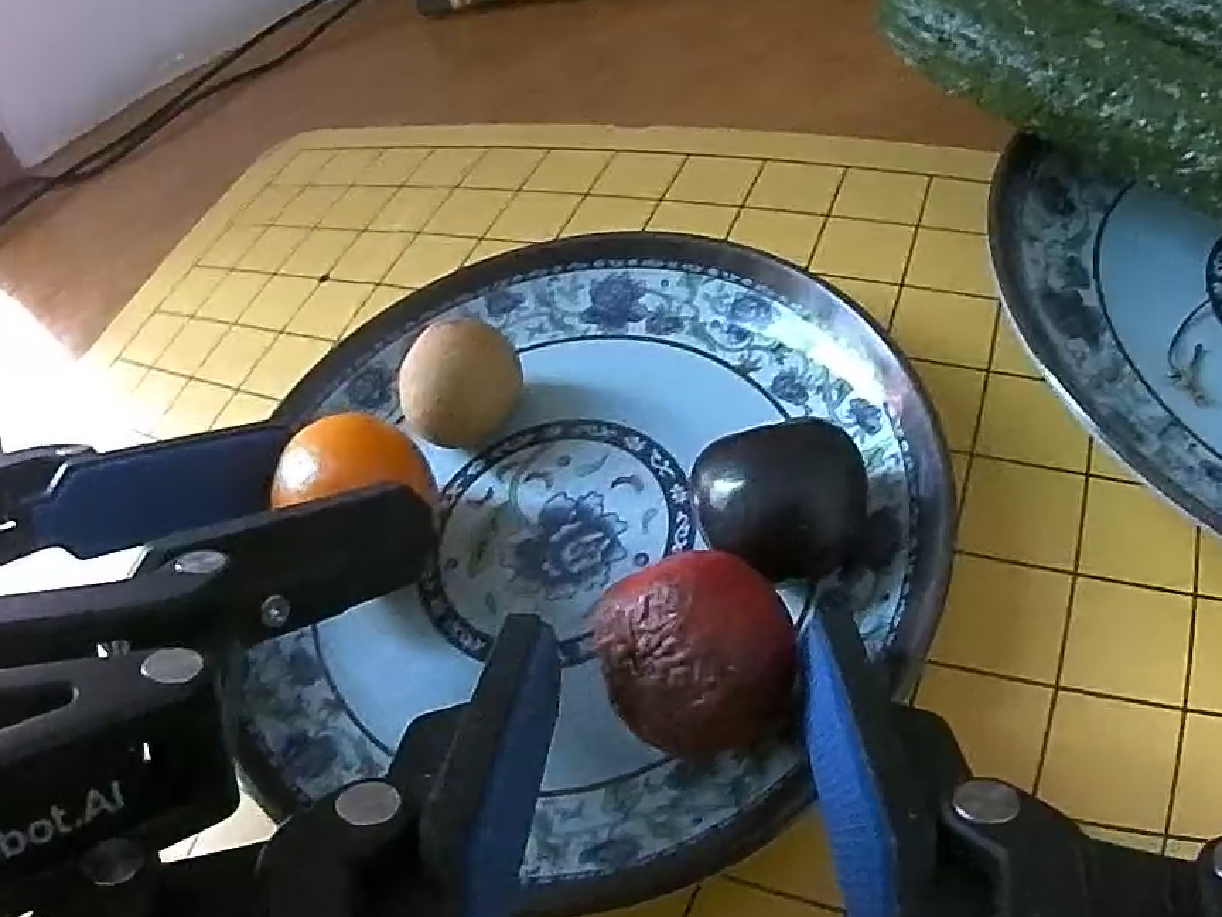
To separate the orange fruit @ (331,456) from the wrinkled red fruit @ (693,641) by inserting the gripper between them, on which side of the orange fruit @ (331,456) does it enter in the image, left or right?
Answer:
right
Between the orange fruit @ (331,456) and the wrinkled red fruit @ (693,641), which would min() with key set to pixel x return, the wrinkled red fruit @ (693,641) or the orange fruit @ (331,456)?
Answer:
the orange fruit
